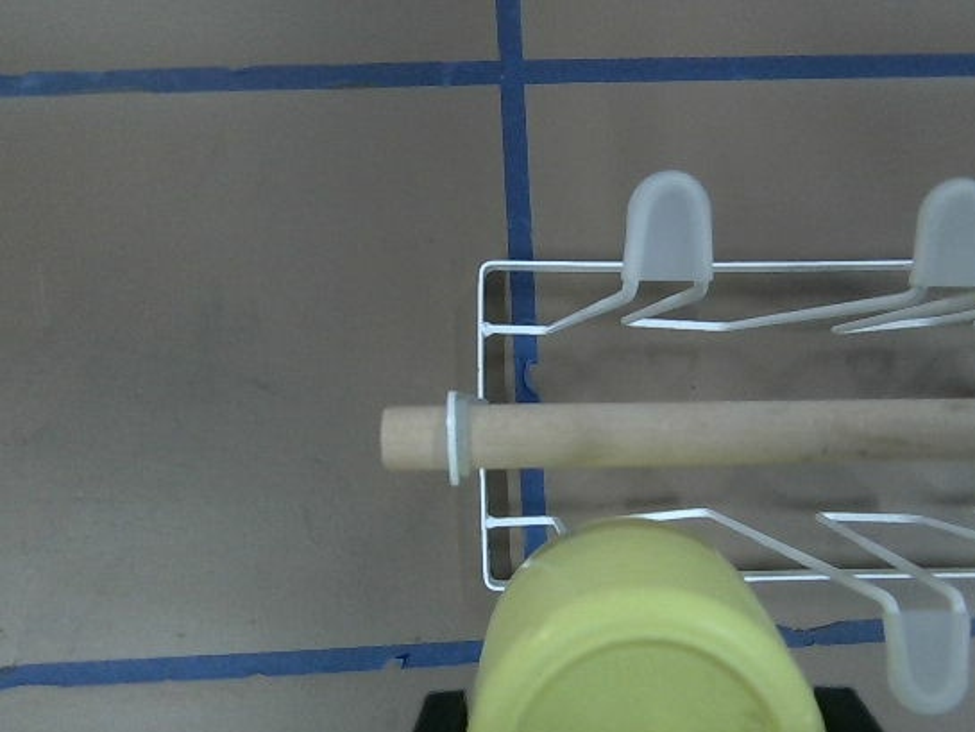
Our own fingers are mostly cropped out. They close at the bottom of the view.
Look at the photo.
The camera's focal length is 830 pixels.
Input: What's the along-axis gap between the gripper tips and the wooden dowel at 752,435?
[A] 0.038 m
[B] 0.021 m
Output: B
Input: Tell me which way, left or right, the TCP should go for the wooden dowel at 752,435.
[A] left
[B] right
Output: B
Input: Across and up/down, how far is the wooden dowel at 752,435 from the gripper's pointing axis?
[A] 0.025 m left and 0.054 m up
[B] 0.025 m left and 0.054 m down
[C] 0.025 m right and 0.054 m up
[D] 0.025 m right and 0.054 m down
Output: C
